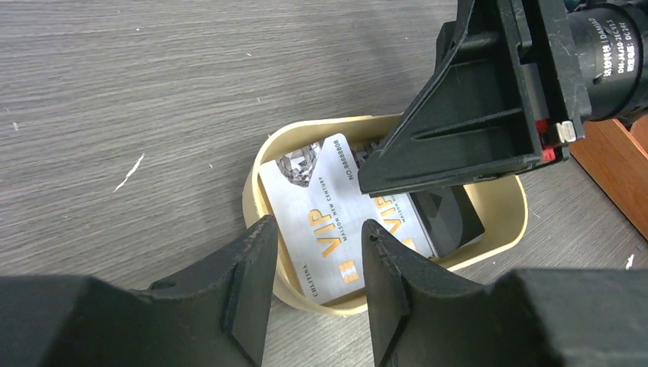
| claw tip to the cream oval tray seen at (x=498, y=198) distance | 16 cm |
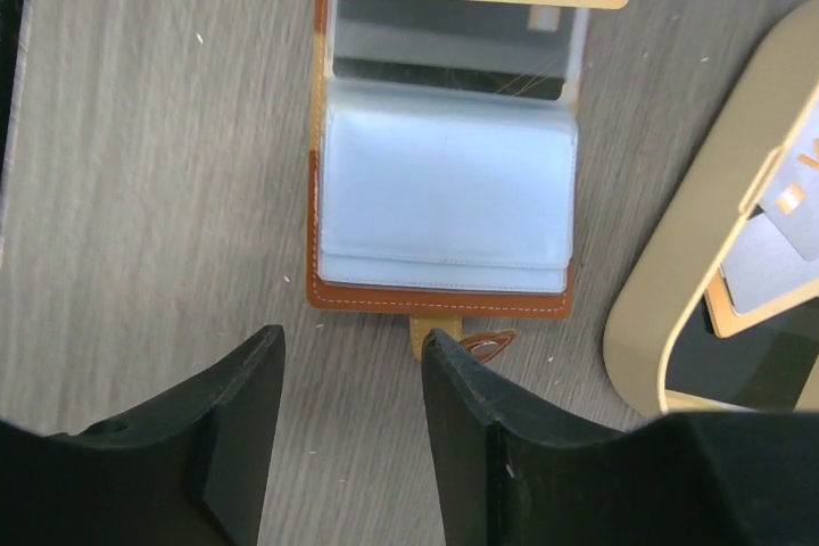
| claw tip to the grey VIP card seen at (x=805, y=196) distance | 19 cm |
